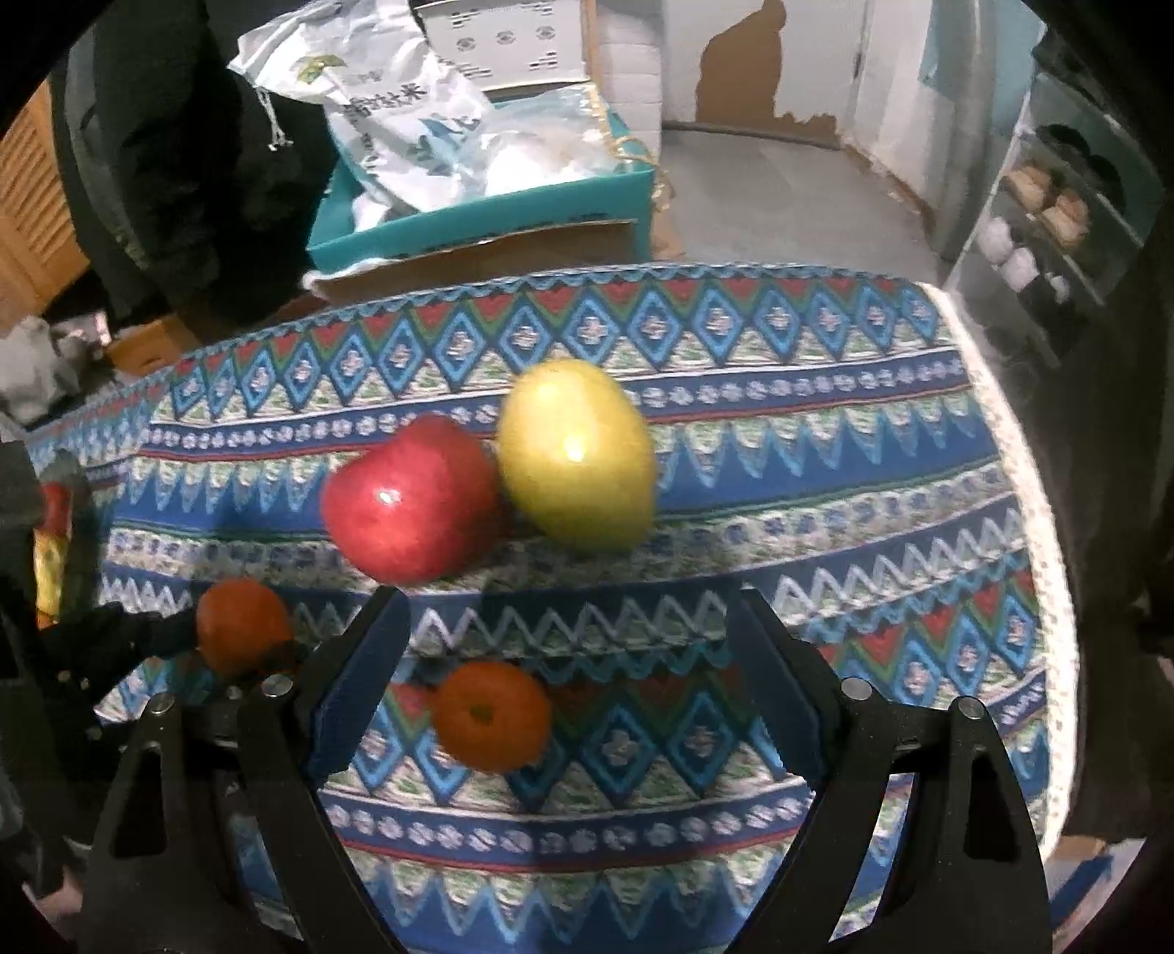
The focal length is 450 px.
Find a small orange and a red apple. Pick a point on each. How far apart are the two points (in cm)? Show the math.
Small orange: pixel (491, 710), depth ≈ 14.0 cm
Red apple: pixel (413, 511), depth ≈ 15.0 cm
Offset in the image plane ≈ 7.4 cm
Depth offset = 15.0 - 14.0 = 1.0 cm
Straight-line distance = √(offset in the image plane² + depth offset²) = √(7.4² + 1.0²) = 7.5 cm
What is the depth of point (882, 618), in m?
0.168
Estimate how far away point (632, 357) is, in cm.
23.5
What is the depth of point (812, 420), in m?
0.216
